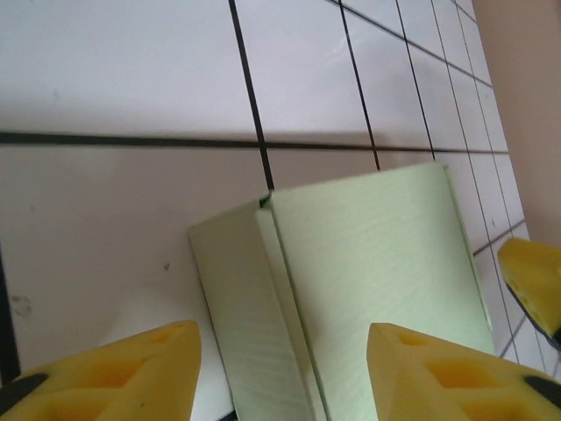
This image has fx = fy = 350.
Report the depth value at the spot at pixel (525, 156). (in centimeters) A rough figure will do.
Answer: around 53 centimeters
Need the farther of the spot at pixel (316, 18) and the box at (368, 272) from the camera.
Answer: the spot at pixel (316, 18)
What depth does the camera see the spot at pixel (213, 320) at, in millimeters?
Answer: around 122 millimeters
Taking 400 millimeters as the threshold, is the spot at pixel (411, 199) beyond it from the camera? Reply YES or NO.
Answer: NO
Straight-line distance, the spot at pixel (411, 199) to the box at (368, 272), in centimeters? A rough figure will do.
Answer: around 5 centimeters
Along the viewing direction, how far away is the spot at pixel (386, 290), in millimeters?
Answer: around 126 millimeters
